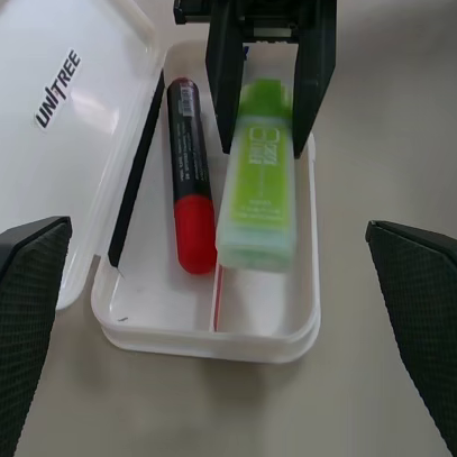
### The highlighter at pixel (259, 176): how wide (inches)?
1.0in

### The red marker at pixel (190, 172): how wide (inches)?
0.7in

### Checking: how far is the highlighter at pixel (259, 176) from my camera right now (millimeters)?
167mm

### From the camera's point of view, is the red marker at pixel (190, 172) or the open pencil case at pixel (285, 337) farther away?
the red marker

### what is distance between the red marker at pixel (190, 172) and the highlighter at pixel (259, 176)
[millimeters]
54mm

